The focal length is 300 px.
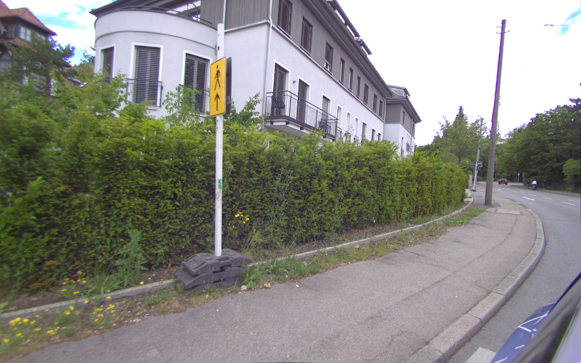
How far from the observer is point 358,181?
6.42 m

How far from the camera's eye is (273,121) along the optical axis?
39.7 ft

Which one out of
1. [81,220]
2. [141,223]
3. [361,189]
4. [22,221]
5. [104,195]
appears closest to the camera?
[22,221]

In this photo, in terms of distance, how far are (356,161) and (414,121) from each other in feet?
132

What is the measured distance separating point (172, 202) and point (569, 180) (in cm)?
6906

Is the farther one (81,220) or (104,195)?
(104,195)

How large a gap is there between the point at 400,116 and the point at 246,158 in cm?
3304

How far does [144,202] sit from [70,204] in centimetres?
77

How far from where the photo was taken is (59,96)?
7.97m

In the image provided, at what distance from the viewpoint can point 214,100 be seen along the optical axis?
362 cm

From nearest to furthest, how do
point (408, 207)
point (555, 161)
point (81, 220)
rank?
point (81, 220) → point (408, 207) → point (555, 161)

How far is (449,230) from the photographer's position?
25.6 ft

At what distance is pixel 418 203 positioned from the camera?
889 centimetres

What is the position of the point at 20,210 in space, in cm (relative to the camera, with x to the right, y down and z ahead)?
(-264, 31, 298)

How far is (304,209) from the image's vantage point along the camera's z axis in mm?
5527

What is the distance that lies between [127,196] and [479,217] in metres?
11.0

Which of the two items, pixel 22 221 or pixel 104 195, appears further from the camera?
pixel 104 195

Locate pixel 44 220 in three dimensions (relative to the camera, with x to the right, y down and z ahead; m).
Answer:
(-2.57, 0.43, 3.18)

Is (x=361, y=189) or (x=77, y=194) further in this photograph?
(x=361, y=189)

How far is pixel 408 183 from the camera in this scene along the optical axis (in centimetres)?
845

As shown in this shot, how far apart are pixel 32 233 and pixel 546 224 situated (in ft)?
44.2

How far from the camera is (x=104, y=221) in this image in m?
3.60

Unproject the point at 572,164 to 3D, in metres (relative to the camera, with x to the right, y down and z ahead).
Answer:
(42.44, -1.95, 44.55)
